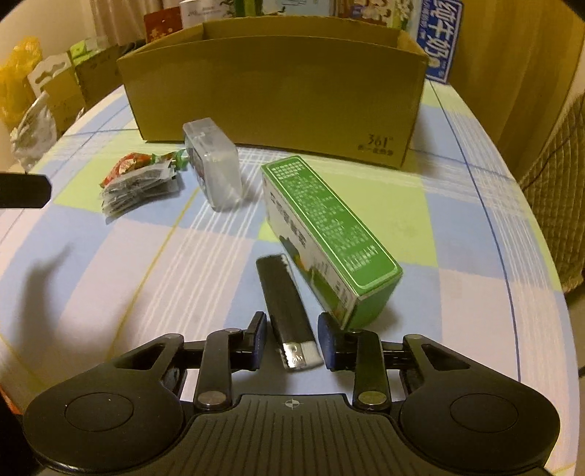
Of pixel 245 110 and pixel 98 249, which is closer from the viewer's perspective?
pixel 98 249

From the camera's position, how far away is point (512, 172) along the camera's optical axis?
0.705 meters

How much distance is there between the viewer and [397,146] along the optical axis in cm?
25.2

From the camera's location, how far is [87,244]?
0.215 m

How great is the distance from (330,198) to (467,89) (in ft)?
2.415

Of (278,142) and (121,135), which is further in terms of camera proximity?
(121,135)

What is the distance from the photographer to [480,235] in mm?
222

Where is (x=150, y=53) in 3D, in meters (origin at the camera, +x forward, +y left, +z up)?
(0.207, 0.152, 0.215)

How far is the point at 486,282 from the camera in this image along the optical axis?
0.192m

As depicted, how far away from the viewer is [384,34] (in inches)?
11.71

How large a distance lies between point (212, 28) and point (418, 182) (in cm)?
41.8

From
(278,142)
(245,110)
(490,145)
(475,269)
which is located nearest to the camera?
(475,269)

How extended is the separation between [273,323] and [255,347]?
0.058 meters

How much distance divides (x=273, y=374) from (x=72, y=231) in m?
0.257

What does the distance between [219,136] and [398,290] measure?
193mm

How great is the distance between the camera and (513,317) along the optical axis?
0.556 ft

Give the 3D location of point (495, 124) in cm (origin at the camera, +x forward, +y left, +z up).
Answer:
(59.8, -62.3, 39.5)

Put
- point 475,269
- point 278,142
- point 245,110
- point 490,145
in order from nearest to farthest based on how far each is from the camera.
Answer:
point 475,269, point 245,110, point 278,142, point 490,145

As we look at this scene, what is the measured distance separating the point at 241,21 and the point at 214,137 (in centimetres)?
30.1

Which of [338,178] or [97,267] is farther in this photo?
[338,178]

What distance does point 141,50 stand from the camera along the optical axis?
0.241 metres

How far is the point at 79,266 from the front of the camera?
20.0cm

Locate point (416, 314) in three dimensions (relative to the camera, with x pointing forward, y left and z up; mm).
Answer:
(178, -89, -43)
